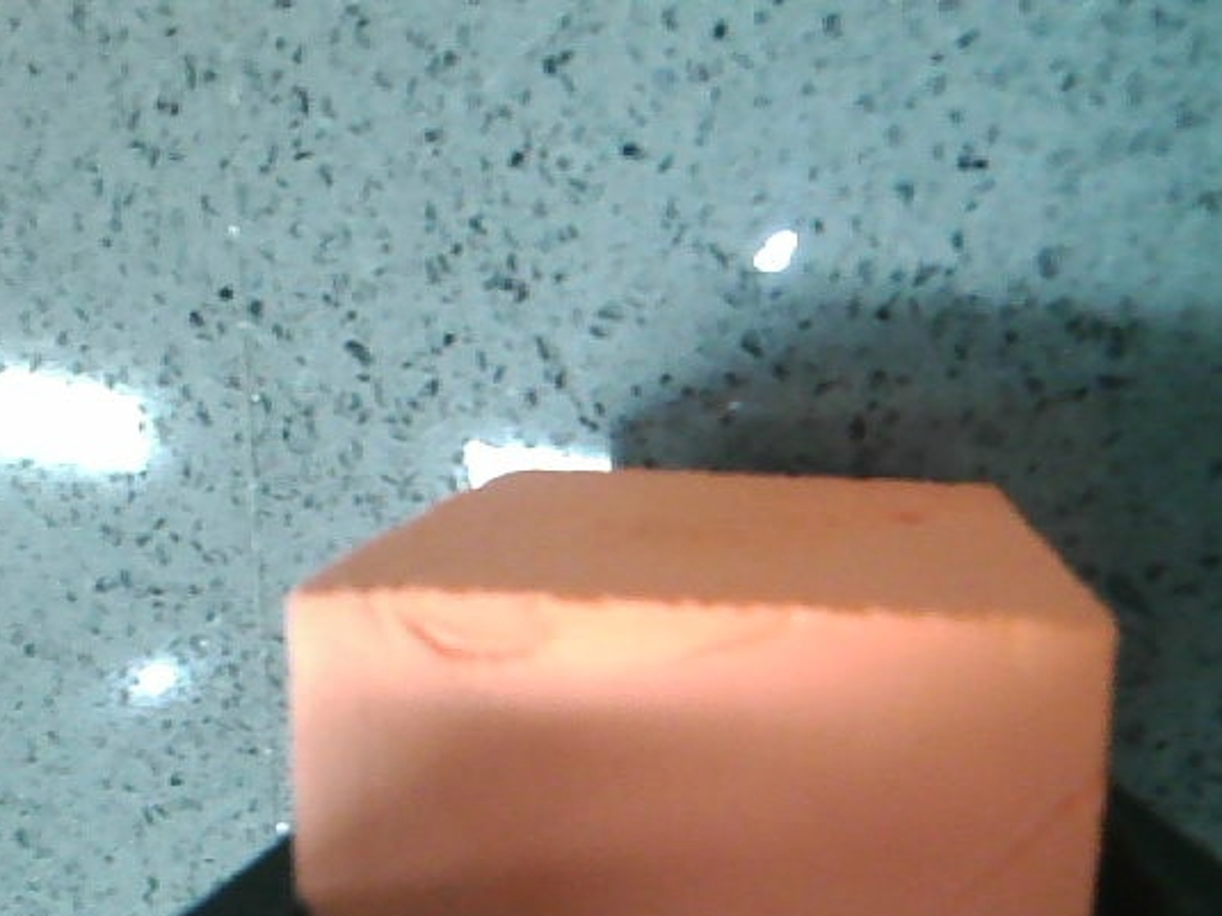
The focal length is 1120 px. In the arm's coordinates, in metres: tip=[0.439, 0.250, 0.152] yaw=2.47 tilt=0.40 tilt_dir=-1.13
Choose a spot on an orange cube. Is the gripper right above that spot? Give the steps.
Orange cube: at (700, 780)
Spot straight below the gripper: (738, 830)
Gap right in the image ≈ 0.011 m (measured in the arm's xy plane; from this camera angle, the point appears left of the landing spot)
Gap up in the image ≈ 0.023 m
Image right, in the arm's axes = (cos(yaw), sin(yaw)) = (cos(2.47), sin(2.47)) = (-0.783, 0.622)
Image up, in the arm's axes = (-sin(yaw), cos(yaw)) = (-0.622, -0.783)
Move = gap right × image right + gap up × image up = 0.011 × (-0.783, 0.622) + 0.023 × (-0.622, -0.783) = (-0.023, -0.011) m
New position = tip + move = (0.439, 0.250) + (-0.023, -0.011) = (0.416, 0.239) m
Length of the move = √((-0.023)² + (-0.011)²) = 0.025 m
Lined up (within 0.02 m)? 0.025 ≥ 0.02, so no
